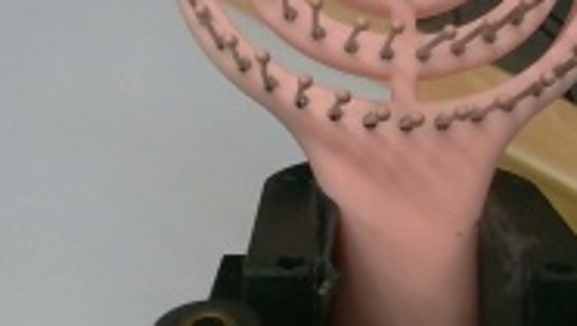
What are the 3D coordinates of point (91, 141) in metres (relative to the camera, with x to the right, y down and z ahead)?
(-0.117, -0.013, 0.413)

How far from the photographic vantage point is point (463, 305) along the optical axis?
89 millimetres

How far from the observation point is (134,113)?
0.432 metres

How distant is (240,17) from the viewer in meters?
0.507

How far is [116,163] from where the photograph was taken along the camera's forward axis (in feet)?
1.317

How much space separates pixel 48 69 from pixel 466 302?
422 millimetres

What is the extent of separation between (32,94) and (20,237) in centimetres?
11.7

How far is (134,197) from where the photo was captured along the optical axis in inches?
15.07

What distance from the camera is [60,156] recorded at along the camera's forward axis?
0.405 m

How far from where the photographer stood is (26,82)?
1.476 ft

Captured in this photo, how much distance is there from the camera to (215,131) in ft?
1.381

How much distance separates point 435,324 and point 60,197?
328 mm

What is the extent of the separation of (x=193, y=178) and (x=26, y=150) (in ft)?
0.335

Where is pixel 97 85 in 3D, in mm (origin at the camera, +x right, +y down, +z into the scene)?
(-124, -50, 450)

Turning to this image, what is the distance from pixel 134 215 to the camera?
0.374 m

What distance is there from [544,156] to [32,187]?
315 millimetres

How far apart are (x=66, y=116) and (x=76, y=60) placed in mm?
55

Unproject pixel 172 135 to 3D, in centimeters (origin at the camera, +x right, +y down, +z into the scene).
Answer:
(-7.0, -1.7, 41.9)
